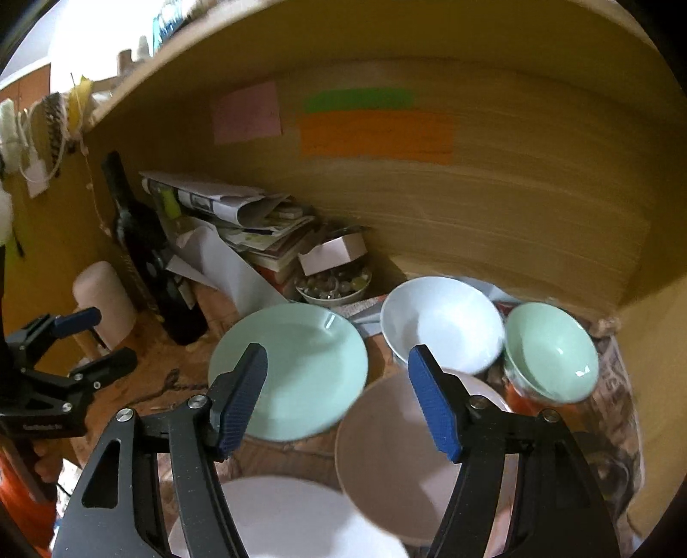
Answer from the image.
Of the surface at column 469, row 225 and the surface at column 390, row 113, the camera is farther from the surface at column 469, row 225.
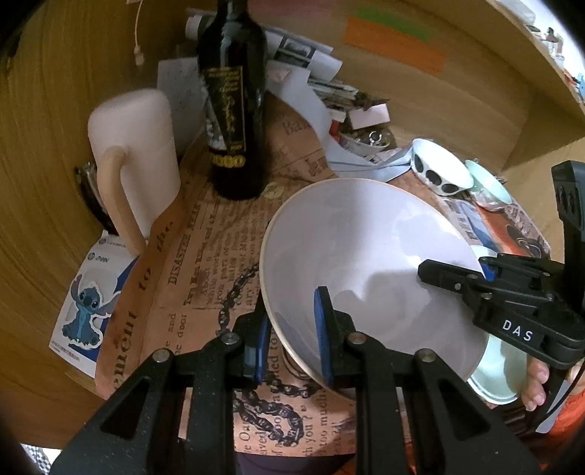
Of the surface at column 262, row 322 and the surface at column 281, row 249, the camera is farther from the surface at column 281, row 249.
